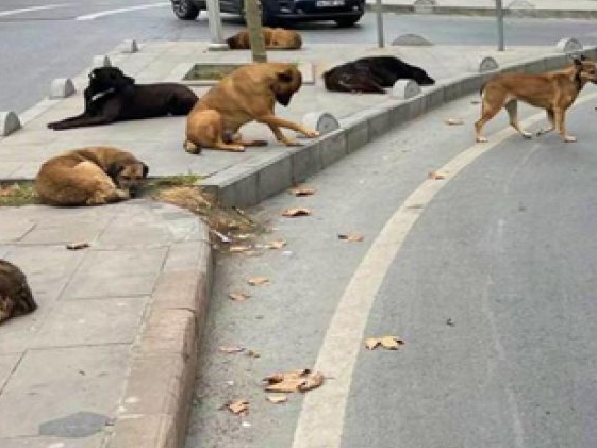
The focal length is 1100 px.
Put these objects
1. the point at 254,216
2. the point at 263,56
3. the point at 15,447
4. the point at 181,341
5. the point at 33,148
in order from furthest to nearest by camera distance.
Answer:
1. the point at 263,56
2. the point at 33,148
3. the point at 254,216
4. the point at 181,341
5. the point at 15,447

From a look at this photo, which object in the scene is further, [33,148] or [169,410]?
[33,148]

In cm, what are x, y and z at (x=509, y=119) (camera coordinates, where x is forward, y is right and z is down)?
(1065, 207, -103)

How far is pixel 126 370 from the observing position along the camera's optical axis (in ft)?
14.5

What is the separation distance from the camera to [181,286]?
5412mm

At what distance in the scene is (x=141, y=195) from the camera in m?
7.56

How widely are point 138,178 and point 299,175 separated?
1.48 meters

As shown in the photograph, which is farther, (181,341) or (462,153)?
(462,153)

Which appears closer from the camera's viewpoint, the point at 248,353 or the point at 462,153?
the point at 248,353

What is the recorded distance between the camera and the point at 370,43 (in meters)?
18.6

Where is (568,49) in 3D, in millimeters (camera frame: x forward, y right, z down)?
(15636, 3916, -2549)

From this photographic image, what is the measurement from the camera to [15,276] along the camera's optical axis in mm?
5212

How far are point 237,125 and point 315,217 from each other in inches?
67.9

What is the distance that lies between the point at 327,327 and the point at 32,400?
1573mm

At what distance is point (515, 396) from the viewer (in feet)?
14.3

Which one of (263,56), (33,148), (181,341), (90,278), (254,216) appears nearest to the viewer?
(181,341)

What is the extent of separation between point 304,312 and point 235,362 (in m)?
0.68

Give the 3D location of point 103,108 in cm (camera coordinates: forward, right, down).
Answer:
(1051, -178, -107)

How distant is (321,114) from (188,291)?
14.6 ft

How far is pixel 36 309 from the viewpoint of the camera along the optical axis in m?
5.24

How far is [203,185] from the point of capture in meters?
7.56

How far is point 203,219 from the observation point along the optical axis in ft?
22.5

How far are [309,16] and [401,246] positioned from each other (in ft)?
48.9
